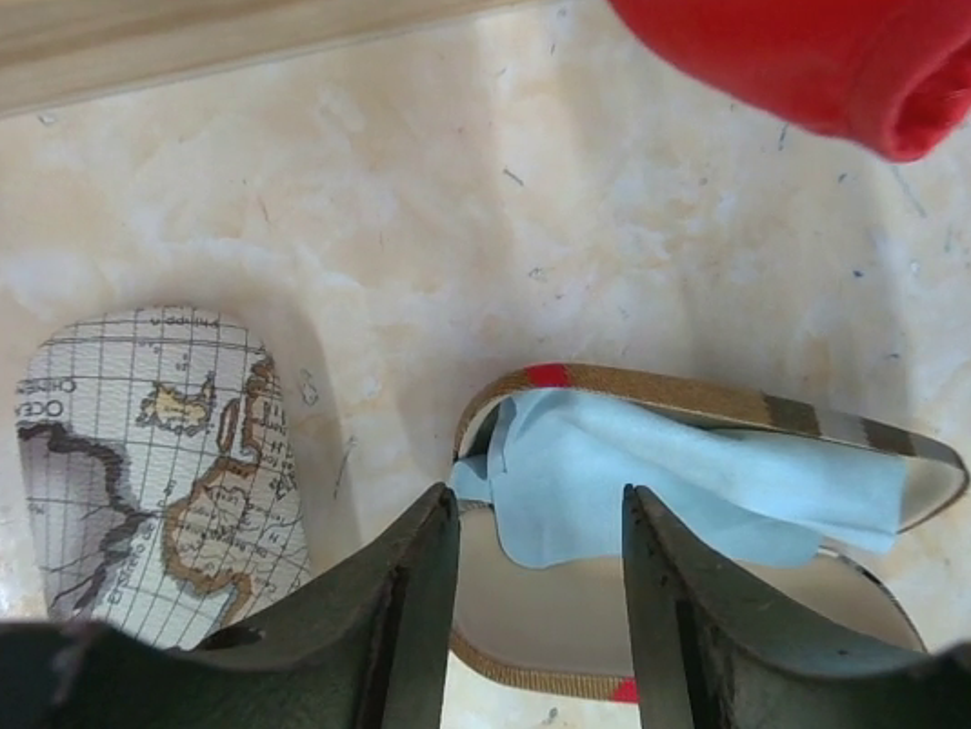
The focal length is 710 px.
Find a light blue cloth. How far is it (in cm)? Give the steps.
Location: (759, 495)
Edges: (451, 478), (904, 478)
Size in the image = 904 − 451 = 453 px
True size ≈ 14.0 cm
Depth = focal length × true size ÷ size in the image = 710 × 14.0 ÷ 453 = 21.9 cm
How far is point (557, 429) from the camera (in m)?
0.20
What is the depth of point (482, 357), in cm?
22.3
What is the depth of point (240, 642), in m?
0.07
